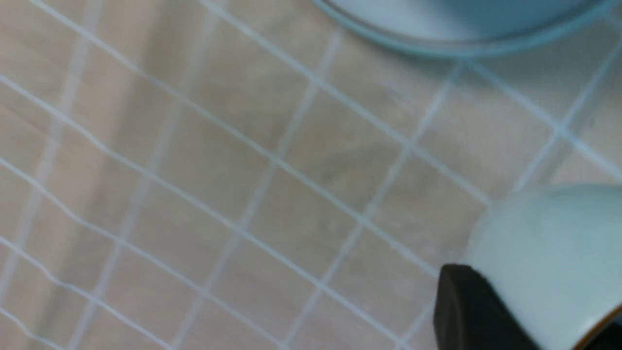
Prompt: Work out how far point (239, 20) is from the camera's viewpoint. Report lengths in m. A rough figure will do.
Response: I'd estimate 0.18 meters.

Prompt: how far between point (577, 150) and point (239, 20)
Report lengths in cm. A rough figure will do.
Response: ~15 centimeters

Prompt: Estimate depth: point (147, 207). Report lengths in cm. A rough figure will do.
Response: Roughly 22 centimeters from the viewpoint.

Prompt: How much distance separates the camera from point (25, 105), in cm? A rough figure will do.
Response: 21 centimeters.

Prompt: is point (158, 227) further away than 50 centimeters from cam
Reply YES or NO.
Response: NO

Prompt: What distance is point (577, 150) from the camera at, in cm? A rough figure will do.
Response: Looks like 19 centimeters.

